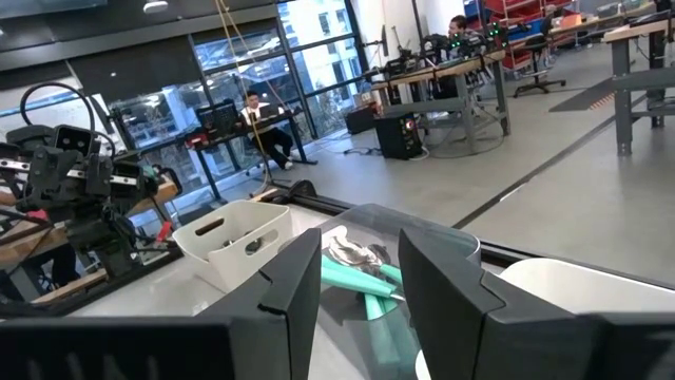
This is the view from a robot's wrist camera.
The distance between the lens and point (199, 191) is 438 cm.
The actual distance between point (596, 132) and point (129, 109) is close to 474 cm.
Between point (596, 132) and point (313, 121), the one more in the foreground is point (596, 132).
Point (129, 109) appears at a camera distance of 396 cm.
